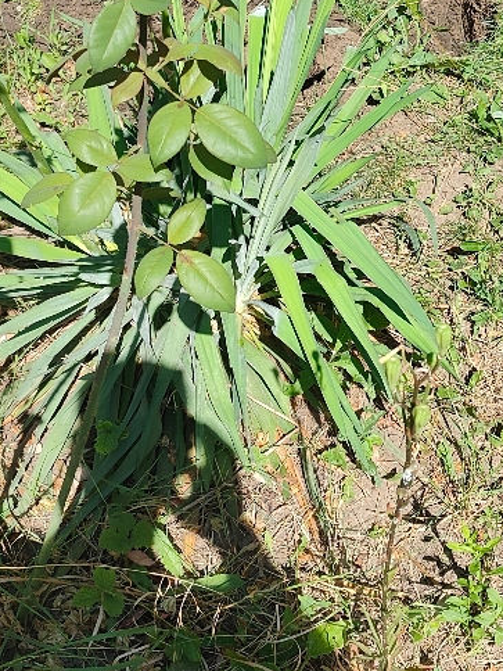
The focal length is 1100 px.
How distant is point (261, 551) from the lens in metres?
2.14

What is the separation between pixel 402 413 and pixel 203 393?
17.0 inches

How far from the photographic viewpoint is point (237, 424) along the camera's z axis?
2.17 metres

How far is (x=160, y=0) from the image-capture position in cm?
141

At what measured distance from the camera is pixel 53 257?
2256mm

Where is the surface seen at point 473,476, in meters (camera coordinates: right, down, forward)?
(0.45, 0.28, 2.20)

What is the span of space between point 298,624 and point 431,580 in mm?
264

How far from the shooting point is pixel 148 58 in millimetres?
1687

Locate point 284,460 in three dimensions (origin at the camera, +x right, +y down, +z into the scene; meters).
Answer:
(0.07, 0.25, 2.25)

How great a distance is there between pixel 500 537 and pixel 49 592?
2.77 feet

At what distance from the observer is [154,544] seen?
2119 mm

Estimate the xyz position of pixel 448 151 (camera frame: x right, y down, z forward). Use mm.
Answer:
(510, -478, 2800)

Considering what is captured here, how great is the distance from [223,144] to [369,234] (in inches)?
44.9

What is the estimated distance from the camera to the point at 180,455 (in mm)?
2186

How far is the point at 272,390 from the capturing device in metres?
2.23

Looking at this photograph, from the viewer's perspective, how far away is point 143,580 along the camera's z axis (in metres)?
2.10

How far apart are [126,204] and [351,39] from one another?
115 cm

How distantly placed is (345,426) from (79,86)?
813 mm
